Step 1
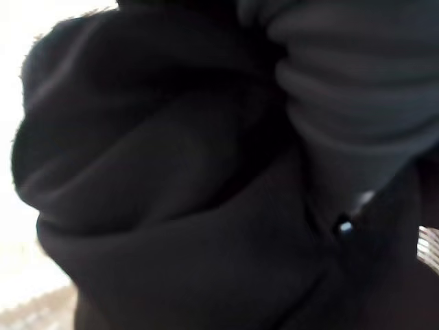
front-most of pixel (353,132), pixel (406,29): Pixel (406,29).
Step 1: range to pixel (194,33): 6.3cm.
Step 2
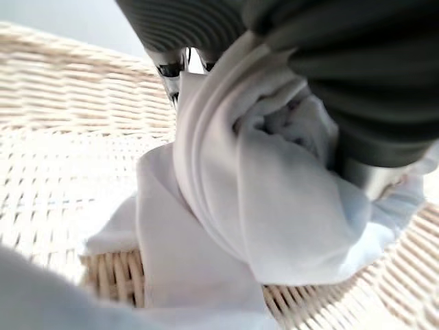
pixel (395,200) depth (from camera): 10.4cm.
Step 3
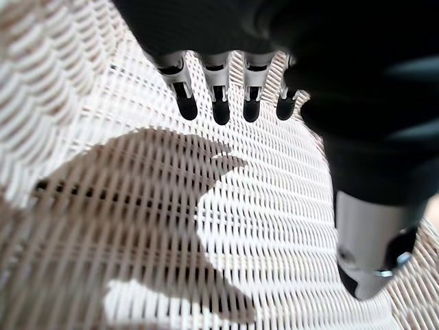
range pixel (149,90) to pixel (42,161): 9.6cm.
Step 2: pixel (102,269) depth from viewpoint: 10.7cm.
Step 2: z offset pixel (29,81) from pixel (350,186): 10.7cm.
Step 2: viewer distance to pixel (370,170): 6.7cm.
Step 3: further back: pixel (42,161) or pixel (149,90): Pixel (149,90).
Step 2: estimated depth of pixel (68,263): 11.5cm.
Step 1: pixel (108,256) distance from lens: 6.6cm.
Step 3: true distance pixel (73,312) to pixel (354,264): 10.2cm.
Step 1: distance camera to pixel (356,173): 7.1cm.
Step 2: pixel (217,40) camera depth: 7.4cm.
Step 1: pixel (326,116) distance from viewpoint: 6.0cm.
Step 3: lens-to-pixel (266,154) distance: 21.9cm.
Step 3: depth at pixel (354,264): 7.4cm.
